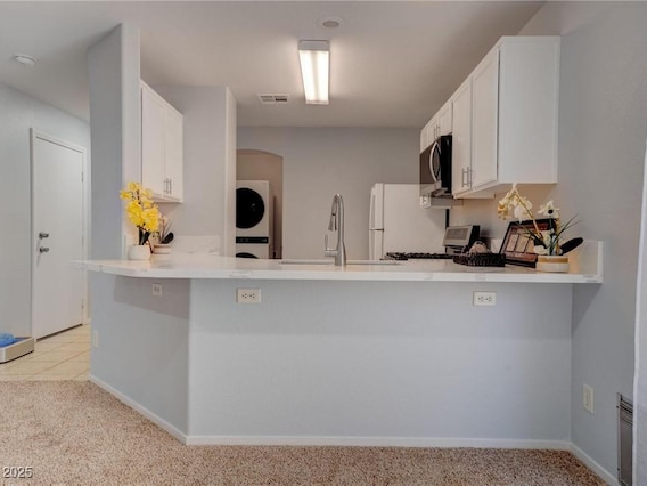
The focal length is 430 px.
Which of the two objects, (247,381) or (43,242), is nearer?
(247,381)

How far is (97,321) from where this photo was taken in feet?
10.2

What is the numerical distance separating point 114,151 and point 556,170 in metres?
2.73

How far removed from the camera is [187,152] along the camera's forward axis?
13.2ft

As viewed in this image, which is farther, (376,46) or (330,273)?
(376,46)

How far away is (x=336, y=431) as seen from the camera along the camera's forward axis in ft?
7.36

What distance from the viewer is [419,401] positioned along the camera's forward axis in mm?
2220

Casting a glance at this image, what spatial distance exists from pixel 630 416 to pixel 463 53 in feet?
8.39

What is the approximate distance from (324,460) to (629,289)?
1.55 m

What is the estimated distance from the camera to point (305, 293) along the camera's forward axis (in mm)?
2219

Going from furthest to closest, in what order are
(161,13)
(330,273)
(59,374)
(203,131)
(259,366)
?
(203,131), (59,374), (161,13), (259,366), (330,273)

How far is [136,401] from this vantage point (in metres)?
2.69

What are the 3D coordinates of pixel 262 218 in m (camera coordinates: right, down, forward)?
(-0.83, -0.33, 5.91)

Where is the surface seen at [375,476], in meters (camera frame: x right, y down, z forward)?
(0.24, 1.06, 1.96)

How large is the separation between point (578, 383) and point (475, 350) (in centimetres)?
50

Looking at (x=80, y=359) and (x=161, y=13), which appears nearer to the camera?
(x=161, y=13)

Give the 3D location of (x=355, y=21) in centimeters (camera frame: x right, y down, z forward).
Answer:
(21, -141, 275)

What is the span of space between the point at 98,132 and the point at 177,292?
4.90 feet

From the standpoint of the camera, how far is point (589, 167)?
199 cm

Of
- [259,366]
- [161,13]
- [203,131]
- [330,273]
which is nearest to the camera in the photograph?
[330,273]

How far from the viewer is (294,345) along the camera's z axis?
2232mm

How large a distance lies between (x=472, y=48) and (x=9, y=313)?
4.52m

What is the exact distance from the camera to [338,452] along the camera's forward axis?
2.16 metres
